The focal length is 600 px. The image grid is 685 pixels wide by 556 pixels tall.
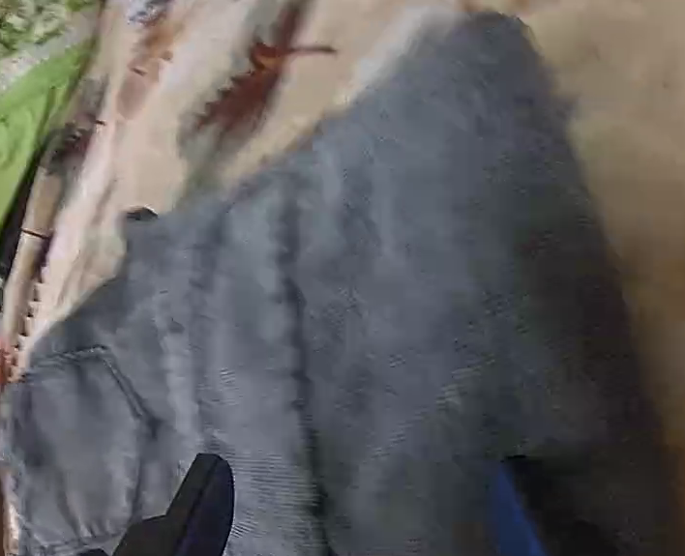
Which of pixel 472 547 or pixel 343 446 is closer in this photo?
pixel 472 547

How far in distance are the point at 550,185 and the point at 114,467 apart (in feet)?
0.823

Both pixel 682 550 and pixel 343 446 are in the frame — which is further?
pixel 343 446

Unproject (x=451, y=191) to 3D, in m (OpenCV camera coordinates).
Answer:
(0.027, -0.021, 0.143)

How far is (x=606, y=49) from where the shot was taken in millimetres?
139

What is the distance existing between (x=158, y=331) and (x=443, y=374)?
0.164 metres

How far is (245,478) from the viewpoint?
185 millimetres

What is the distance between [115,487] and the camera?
0.276 metres

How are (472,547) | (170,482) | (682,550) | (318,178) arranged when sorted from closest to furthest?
(682,550)
(472,547)
(318,178)
(170,482)

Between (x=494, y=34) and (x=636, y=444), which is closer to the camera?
(x=636, y=444)

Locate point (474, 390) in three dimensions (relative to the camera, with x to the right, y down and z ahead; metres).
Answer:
(0.030, 0.025, 0.132)

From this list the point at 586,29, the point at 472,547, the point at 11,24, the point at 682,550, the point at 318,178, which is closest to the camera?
the point at 682,550

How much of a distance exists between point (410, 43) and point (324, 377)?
0.380 ft

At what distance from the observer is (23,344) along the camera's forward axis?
0.602 m

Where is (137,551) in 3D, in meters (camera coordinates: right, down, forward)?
(-0.033, 0.043, 0.083)

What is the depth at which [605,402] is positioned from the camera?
11.1 centimetres

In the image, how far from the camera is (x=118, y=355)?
0.938 ft

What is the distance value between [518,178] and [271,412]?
10.2 centimetres

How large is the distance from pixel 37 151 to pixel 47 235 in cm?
10.5

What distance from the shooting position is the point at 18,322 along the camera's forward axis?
2.082ft

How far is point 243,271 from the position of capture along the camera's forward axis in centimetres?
20.7

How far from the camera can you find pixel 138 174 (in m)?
0.409
